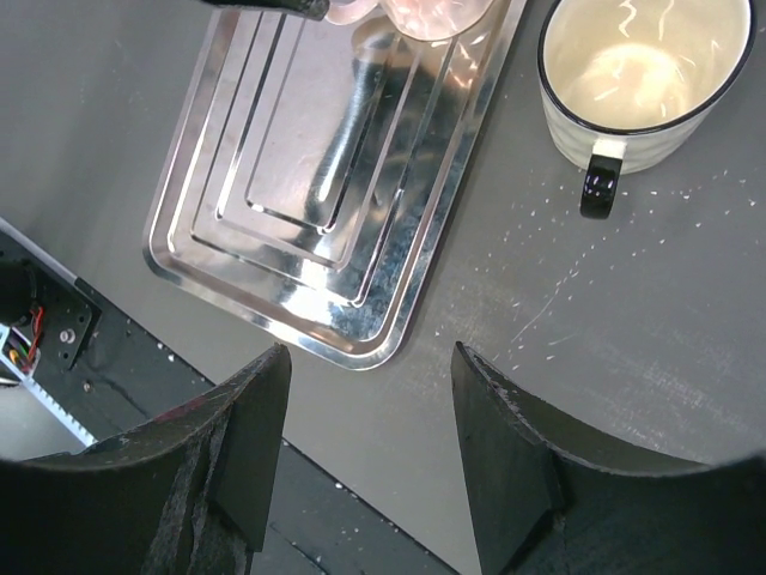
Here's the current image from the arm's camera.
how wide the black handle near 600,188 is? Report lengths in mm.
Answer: 14 mm.
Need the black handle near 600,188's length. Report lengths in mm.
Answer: 31 mm.
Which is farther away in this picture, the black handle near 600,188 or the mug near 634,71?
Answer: The mug.
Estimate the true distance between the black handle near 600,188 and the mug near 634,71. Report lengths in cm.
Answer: 11.6 cm.
